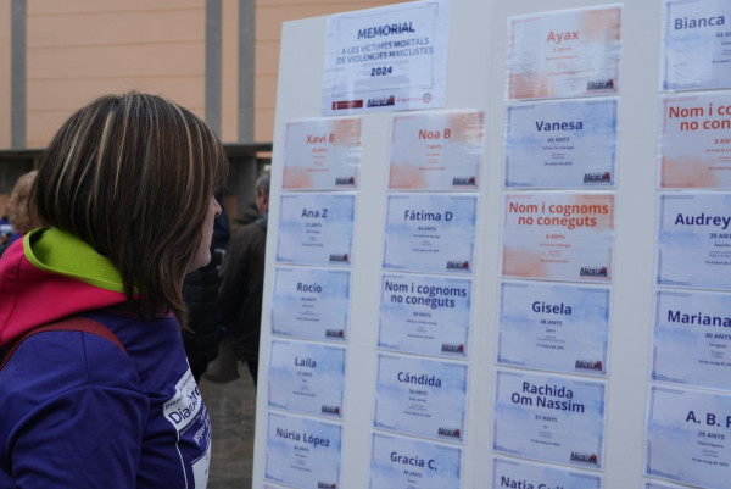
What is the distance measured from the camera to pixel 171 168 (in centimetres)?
108

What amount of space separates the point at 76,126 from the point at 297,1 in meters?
10.2

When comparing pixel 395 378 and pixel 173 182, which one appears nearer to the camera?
pixel 173 182

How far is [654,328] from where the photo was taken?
190 centimetres

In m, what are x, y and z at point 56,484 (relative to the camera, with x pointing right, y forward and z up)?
(-0.39, 0.88, -0.30)

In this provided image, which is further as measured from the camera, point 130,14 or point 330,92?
point 130,14

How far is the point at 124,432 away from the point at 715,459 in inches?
60.4

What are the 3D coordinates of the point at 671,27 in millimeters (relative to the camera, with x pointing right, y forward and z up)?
(830, 1904, 587)

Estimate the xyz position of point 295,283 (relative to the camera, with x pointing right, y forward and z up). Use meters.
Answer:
(-0.26, 2.56, -0.14)

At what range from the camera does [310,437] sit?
98.4 inches

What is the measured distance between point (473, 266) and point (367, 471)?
80 centimetres

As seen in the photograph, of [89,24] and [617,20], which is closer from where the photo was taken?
[617,20]

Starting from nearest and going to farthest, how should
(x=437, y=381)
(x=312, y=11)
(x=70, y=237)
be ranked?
(x=70, y=237) < (x=437, y=381) < (x=312, y=11)

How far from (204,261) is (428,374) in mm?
1236

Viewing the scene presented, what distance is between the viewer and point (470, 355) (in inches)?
87.2

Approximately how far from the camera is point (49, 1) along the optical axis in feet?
37.7

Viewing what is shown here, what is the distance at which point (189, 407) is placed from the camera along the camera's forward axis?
3.71 ft

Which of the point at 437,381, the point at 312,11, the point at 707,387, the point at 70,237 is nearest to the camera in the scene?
the point at 70,237

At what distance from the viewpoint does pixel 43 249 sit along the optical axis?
1065 mm

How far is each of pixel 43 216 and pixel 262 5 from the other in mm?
10200

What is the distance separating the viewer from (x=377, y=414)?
237 cm

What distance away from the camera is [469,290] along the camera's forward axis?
222 cm

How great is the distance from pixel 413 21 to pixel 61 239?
1.63 metres
